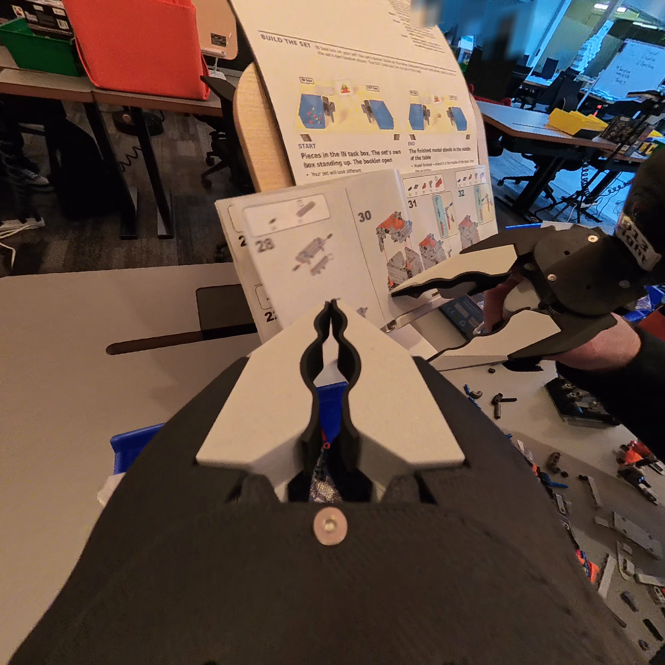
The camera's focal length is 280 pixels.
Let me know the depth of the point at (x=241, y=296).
About 485 mm.
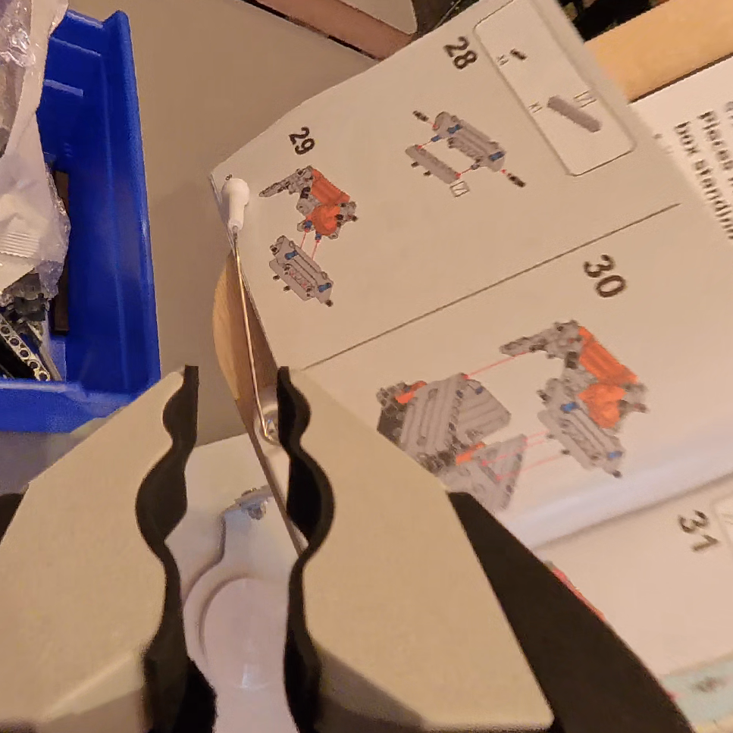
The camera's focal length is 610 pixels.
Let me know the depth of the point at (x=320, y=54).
About 603 mm.
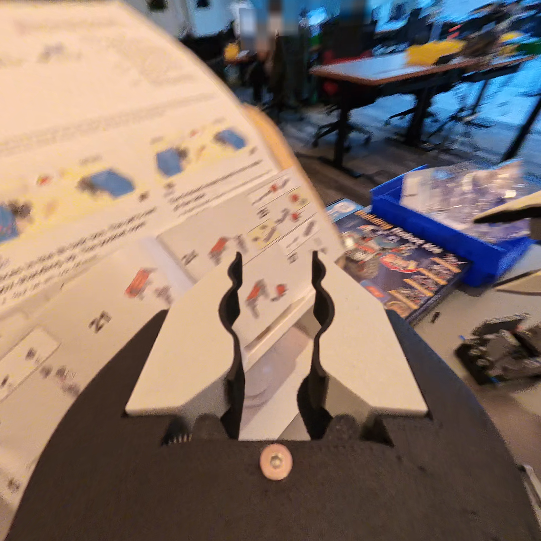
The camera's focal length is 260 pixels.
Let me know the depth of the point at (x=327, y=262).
About 120 mm.
